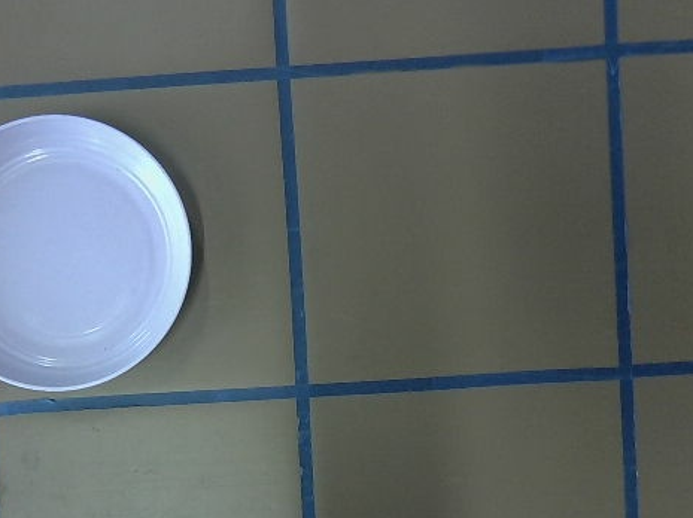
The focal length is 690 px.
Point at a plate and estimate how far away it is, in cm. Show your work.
Pixel: (57, 235)
Opposite edges: (54, 115), (54, 390)
Size in the image = 390 - 115 = 275 px
True size: about 20.0 cm
Depth = focal length * true size / size in the image = 690 * 20.0 / 275 = 50.2 cm
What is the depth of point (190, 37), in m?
0.517
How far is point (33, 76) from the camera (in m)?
0.520
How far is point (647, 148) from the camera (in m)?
0.509
